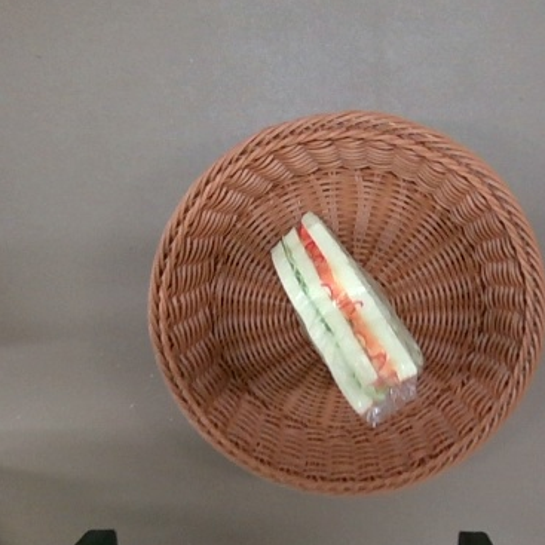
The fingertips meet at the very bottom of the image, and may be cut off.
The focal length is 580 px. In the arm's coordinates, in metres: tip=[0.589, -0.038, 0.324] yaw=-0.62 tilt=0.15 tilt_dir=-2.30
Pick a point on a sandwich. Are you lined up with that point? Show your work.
Sandwich: pixel (345, 320)
Spot straight below the gripper: (320, 322)
Offset right in the image ≈ 0.016 m
Offset up in the image ≈ 0.003 m
Image right, in the arm's axes = (cos(yaw), sin(yaw)) = (cos(-0.62), sin(-0.62)) = (0.814, -0.581)
Image up, in the arm's axes = (-sin(yaw), cos(yaw)) = (0.581, 0.814)
Move = offset right × image right + offset up × image up = 0.016 × (0.814, -0.581) + 0.003 × (0.581, 0.814) = (0.015, -0.007) m
Goal = tip + move = (0.589, -0.038) + (0.015, -0.007) = (0.604, -0.045) m
Length of the move = √(0.015² + (-0.007)²) = 0.017 m
Lined up (within 0.02 m)? 0.017 < 0.02, so yes
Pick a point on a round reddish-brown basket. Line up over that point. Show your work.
Round reddish-brown basket: pixel (205, 363)
Spot straight below the gripper: (320, 322)
Offset right in the image ≈ -0.096 m
Offset up in the image ≈ -0.050 m
Image right, in the arm's axes = (cos(yaw), sin(yaw)) = (cos(-0.62), sin(-0.62)) = (0.814, -0.581)
Image up, in the arm's axes = (-sin(yaw), cos(yaw)) = (0.581, 0.814)
Move = offset right × image right + offset up × image up = -0.096 × (0.814, -0.581) + (-0.050) × (0.581, 0.814) = (-0.107, 0.015) m
Goal = tip + move = (0.589, -0.038) + (-0.107, 0.015) = (0.482, -0.023) m
Length of the move = √((-0.107)² + 0.015²) = 0.108 m
Lined up already (within 0.02 m)? 0.108 ≥ 0.02, so no
